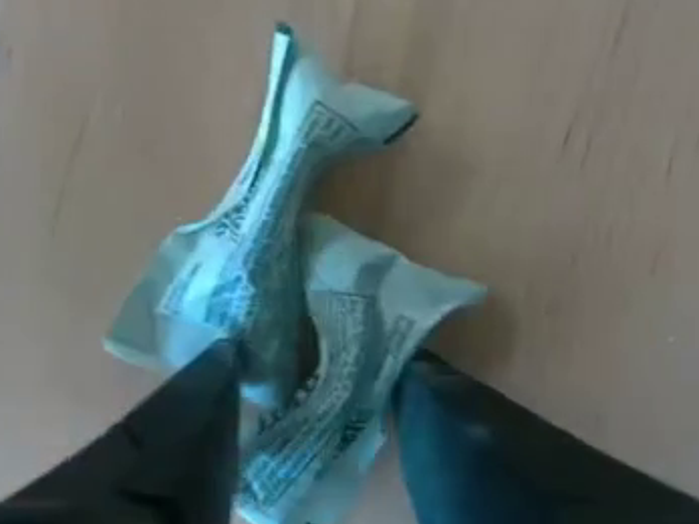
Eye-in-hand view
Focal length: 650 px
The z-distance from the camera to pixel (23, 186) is 10 centimeters.
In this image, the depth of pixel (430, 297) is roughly 10 centimeters.
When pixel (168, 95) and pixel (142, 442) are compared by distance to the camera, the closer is pixel (142, 442).
